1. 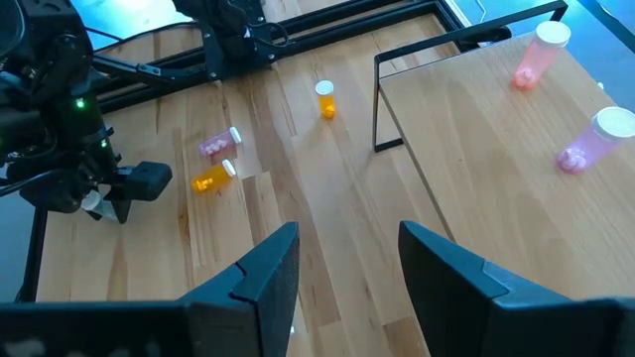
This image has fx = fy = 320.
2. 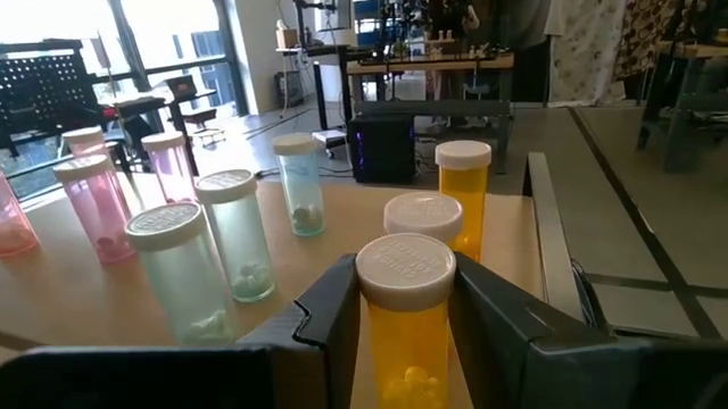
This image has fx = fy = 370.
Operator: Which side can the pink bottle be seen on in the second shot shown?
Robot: left
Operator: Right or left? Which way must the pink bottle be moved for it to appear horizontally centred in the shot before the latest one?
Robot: left
